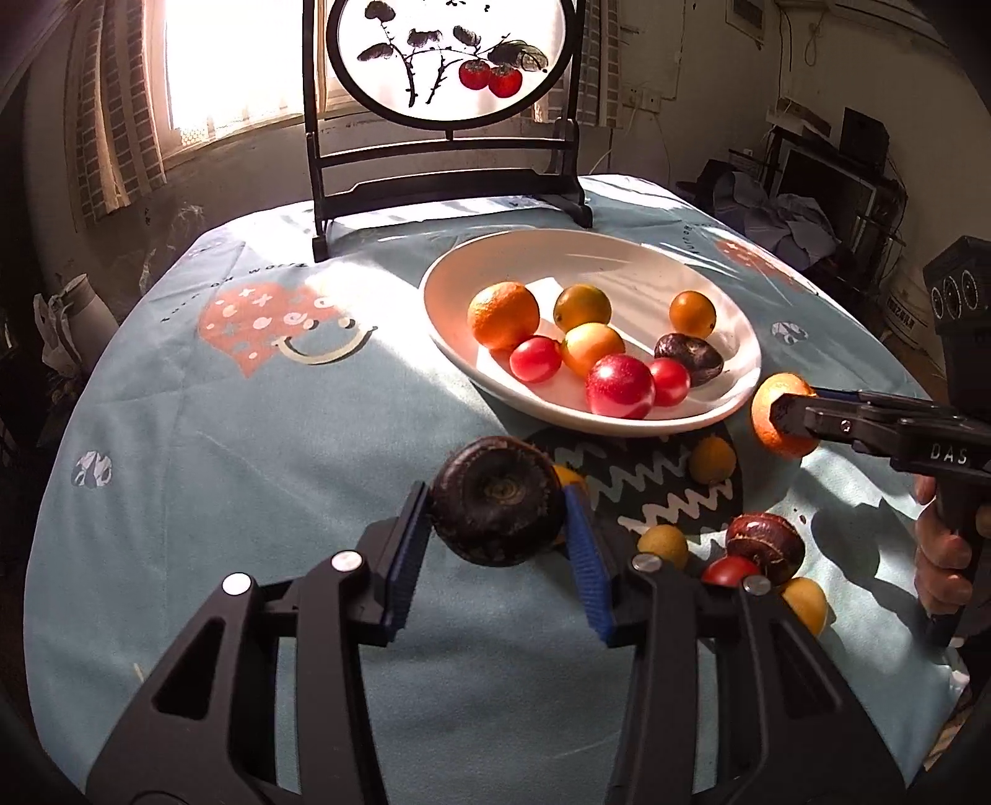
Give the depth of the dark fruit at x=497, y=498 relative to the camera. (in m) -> 0.113 m.
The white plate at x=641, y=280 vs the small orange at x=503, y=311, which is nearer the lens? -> The small orange.
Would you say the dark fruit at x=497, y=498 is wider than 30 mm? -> Yes.
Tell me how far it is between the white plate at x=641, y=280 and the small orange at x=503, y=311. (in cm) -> 19.0 cm.
